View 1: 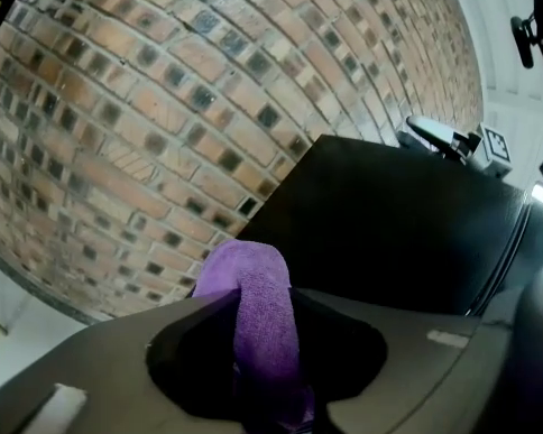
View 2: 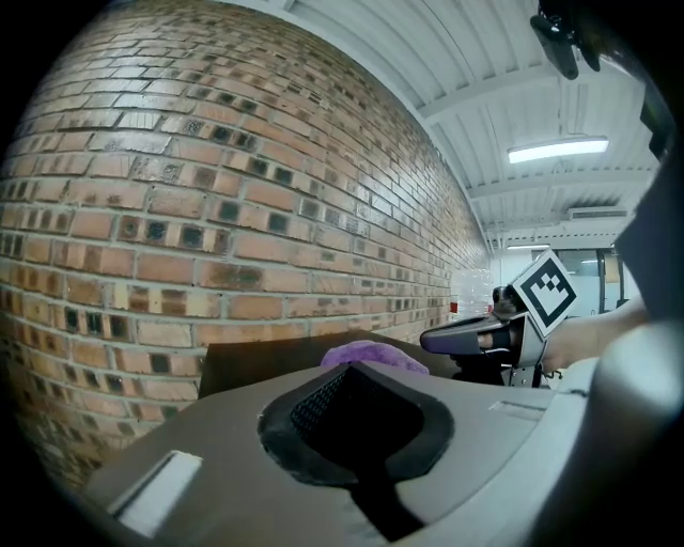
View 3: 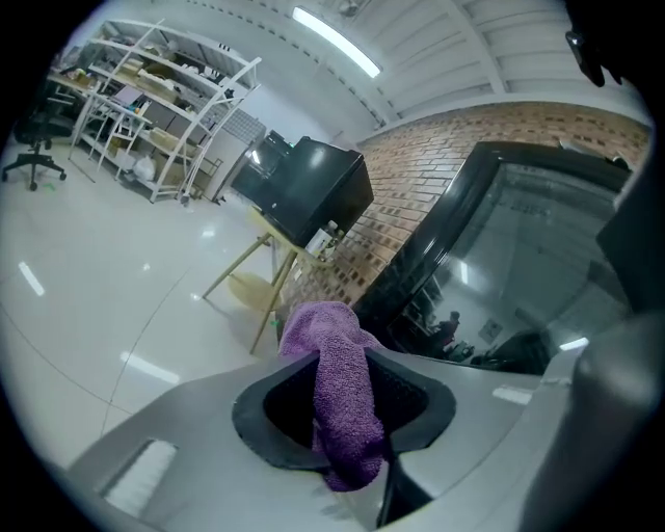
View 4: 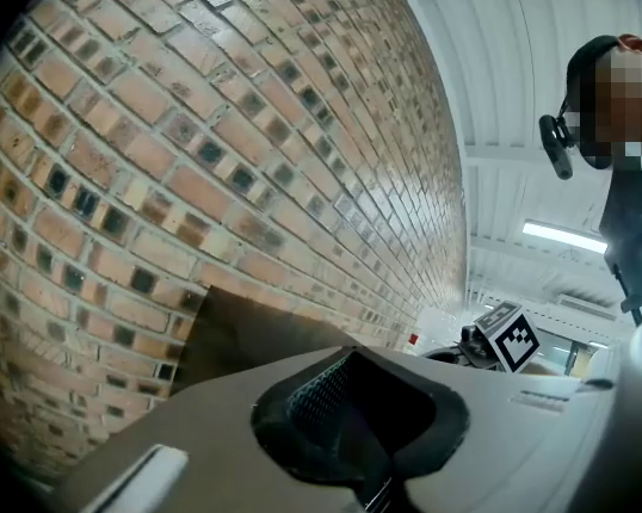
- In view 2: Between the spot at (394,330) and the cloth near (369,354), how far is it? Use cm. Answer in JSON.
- {"value_cm": 51.4}
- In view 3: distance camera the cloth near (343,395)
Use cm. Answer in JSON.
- {"value_cm": 7.6}
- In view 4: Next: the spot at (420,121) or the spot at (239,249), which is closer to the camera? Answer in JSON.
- {"value": "spot at (239,249)"}
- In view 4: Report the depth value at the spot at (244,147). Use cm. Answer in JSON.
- {"value_cm": 29.5}
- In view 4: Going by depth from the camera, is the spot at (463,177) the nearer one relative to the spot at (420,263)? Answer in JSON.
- {"value": false}
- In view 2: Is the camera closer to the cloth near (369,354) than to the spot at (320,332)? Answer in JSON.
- {"value": true}
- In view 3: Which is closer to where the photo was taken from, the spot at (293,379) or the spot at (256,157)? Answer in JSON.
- {"value": "spot at (293,379)"}
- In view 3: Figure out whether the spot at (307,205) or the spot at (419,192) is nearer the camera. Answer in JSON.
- {"value": "spot at (307,205)"}
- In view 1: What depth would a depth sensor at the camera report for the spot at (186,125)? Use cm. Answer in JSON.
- {"value_cm": 27.0}
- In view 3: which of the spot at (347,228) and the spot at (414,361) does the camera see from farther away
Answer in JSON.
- {"value": "spot at (347,228)"}
